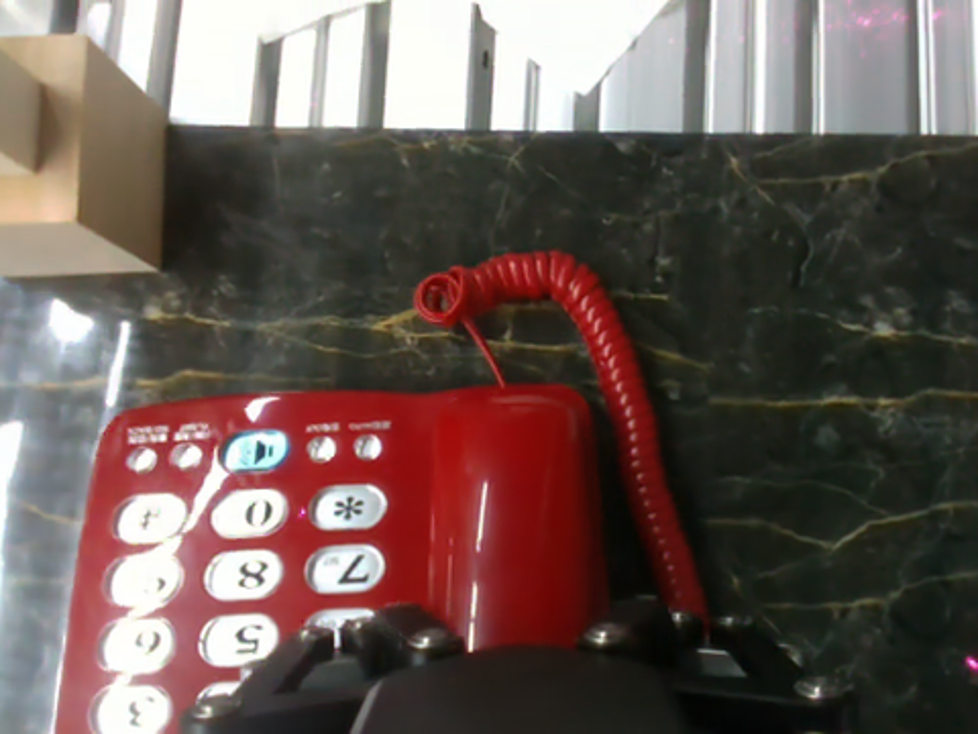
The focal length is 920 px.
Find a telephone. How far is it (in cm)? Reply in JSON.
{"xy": [296, 510], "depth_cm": 27.8}
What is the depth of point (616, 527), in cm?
30.8
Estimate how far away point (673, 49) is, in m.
0.337
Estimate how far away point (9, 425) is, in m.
0.319
